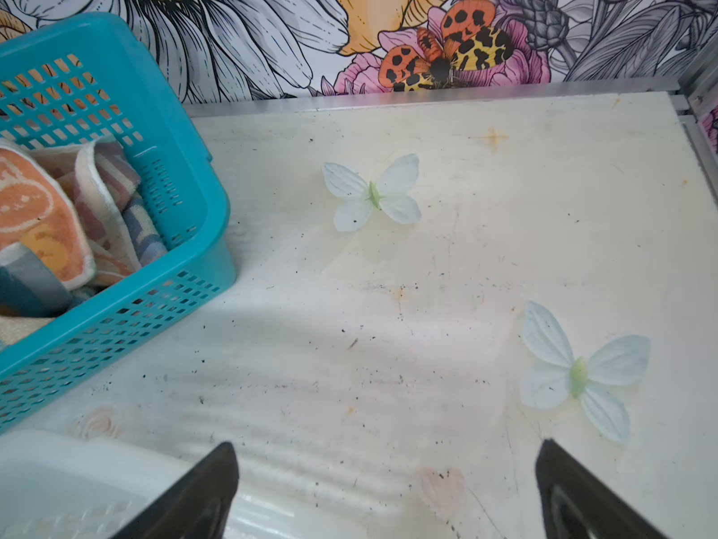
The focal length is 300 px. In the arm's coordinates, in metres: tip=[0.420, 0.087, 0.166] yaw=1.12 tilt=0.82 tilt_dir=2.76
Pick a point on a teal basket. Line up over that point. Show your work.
Teal basket: pixel (69, 83)
Spot straight below the gripper: (396, 424)
Error right in the image ~ -0.283 m
Error up in the image ~ 0.265 m
Image right, in the arm's axes = (cos(yaw), sin(yaw)) = (cos(1.12), sin(1.12)) = (0.436, 0.900)
Image up, in the arm's axes = (-sin(yaw), cos(yaw)) = (-0.900, 0.436)
Move = error right * image right + error up * image up = -0.283 * (0.436, 0.900) + 0.265 * (-0.900, 0.436) = (-0.362, -0.139) m
New position = tip + move = (0.420, 0.087) + (-0.362, -0.139) = (0.058, -0.052) m
Distance to move = sqrt((-0.362)**2 + (-0.139)**2) = 0.388 m
Lined up before moving (within 0.02 m)? 0.388 >= 0.02, so no
